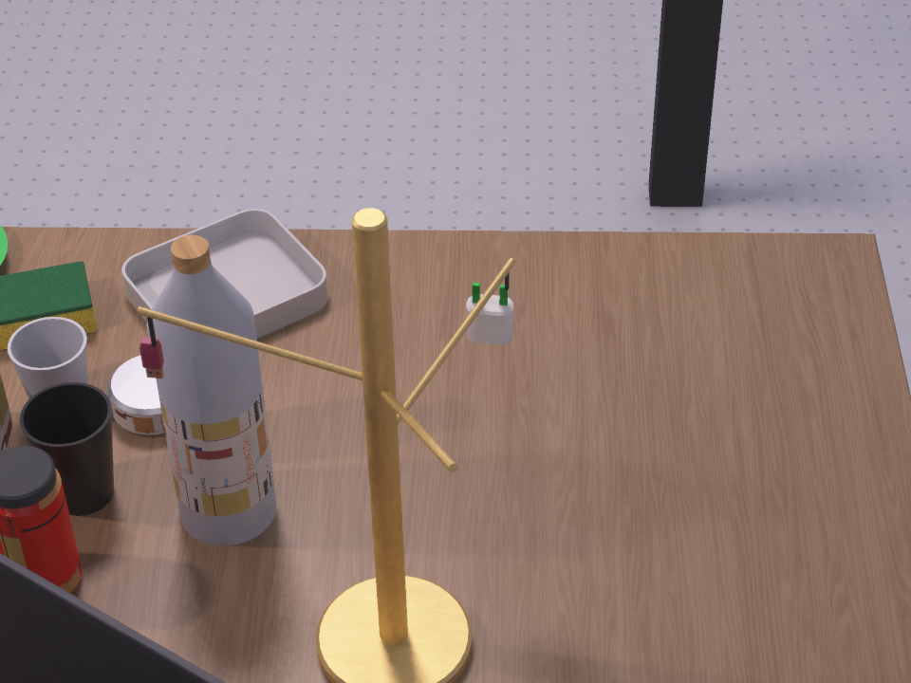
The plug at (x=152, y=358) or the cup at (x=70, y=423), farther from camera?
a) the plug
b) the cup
b) the cup
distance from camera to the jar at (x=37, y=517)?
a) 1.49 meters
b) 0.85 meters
a) 1.49 meters
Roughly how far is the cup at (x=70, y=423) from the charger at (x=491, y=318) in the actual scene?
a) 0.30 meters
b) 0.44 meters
b) 0.44 meters
